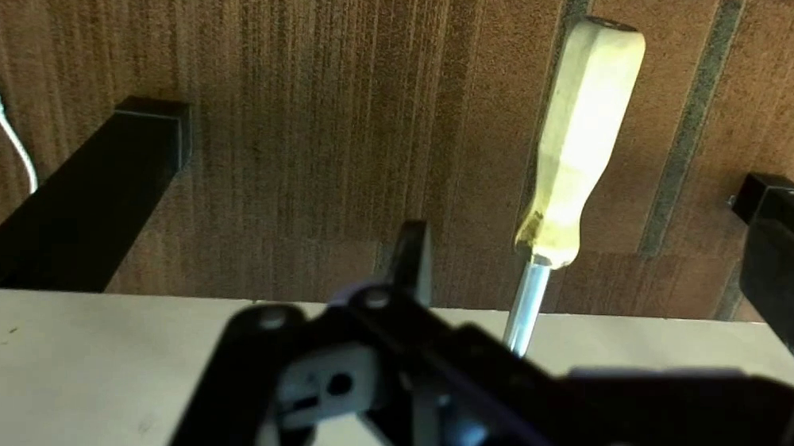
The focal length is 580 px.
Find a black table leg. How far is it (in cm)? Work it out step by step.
Pixel: (82, 205)
Edges: (52, 173), (130, 248)
Apparent size = √((130 - 52)² + (248 - 173)²) = 108 px
True size ≈ 14.3 cm
Depth = focal length × true size / apparent size = 580 × 14.3 / 108 = 76.8 cm
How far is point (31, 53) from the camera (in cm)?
94.9
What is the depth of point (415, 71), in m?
1.088
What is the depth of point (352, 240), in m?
1.213
